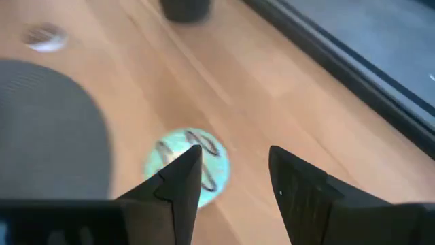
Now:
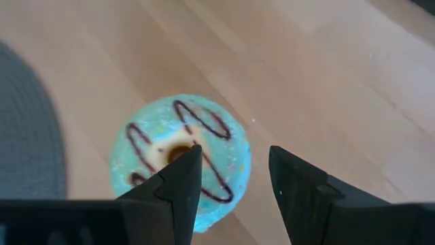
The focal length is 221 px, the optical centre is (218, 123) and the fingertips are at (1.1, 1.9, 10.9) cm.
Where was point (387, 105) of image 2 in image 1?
[320, 148]
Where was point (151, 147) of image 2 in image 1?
[171, 157]
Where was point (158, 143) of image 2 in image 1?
[176, 154]
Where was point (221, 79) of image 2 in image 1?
[216, 120]
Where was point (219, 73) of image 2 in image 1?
[216, 117]
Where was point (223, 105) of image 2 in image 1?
[216, 138]
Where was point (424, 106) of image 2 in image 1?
[344, 151]
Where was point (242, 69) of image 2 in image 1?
[231, 115]
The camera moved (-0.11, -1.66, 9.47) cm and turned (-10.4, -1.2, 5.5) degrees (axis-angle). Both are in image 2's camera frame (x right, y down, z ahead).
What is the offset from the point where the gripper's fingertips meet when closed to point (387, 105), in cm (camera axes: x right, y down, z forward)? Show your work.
Same point in image 1: (320, 148)
Lens distortion: small
Without the rotation = (320, 148) rotated by (10.4, 1.2, -5.5) degrees = (326, 98)
Parallax in x = 326 - 387 = -61 px
Pixels from centre = 326 - 218 = 108 px
Depth = (focal length * move right - pixels from centre * move ahead) / parallax = (221 * (-0.11) - 108 * 9.47) / (-61) = (-24.31 - 1022.76) / (-61) = -1047.07 / (-61) = 17.2 cm
Right of the camera ≈ 13.4 cm
Down from the camera ≈ -1.4 cm
From the fingertips = (right, down, depth) - fingertips = (13.4, -1.4, 17.2) - (1.1, 1.9, 10.9) = (12.3, -3.3, 6.3) cm
Between the fingers? no
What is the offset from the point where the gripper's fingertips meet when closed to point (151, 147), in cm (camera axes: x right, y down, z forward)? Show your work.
Same point in image 1: (171, 157)
Lens distortion: small
Without the rotation = (171, 157) rotated by (10.4, 1.2, -5.5) degrees = (178, 121)
Parallax in x = 178 - 151 = 27 px
Pixels from centre = 178 - 218 = -40 px
Depth = (focal length * move right - pixels from centre * move ahead) / parallax = (221 * (-0.11) - (-40) * 9.47) / 27 = (-24.31 - (-378.8)) / 27 = 354.49 / 27 = 13.1 cm
Right of the camera = (x - centre x) * depth / focal length = (151 - 218) * 13.1 / 221 = -4.0 cm
Down from the camera = (y - centre y) * depth / focal length = (147 - 123) * 13.1 / 221 = 1.4 cm
From the fingertips = (right, down, depth) - fingertips = (-4.0, 1.4, 13.1) - (1.1, 1.9, 10.9) = (-5.1, -0.5, 2.2) cm
Between the fingers? no
